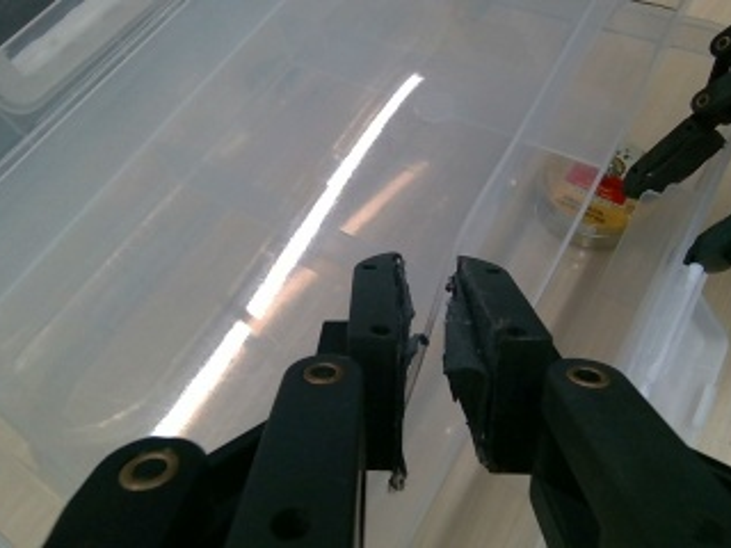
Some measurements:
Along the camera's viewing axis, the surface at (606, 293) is two hundred seventy-eight millimetres out.
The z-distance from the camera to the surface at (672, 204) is two hundred thirty-two millimetres.
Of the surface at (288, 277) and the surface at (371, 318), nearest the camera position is the surface at (371, 318).
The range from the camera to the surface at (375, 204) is three hundred one millimetres.
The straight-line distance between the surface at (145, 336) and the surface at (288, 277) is eighty-six millimetres.
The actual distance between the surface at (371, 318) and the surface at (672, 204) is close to two hundred fifteen millimetres.
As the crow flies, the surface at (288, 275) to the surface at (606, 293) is one hundred eighty-three millimetres.
